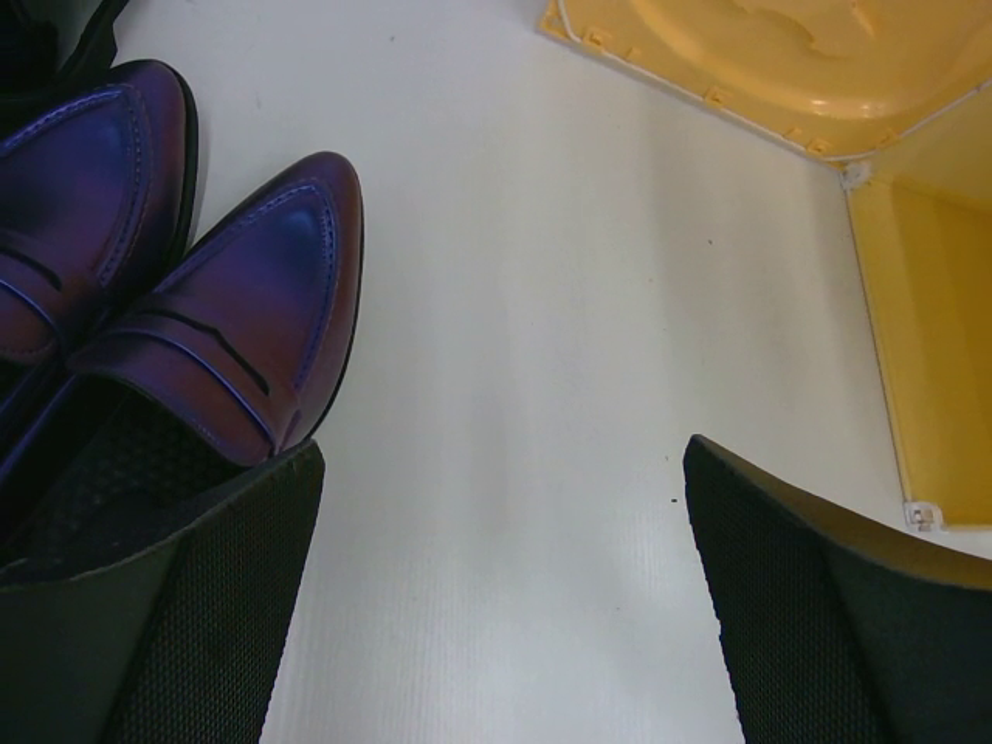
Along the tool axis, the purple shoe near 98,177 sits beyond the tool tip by 0.168 meters.
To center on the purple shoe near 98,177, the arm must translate left.
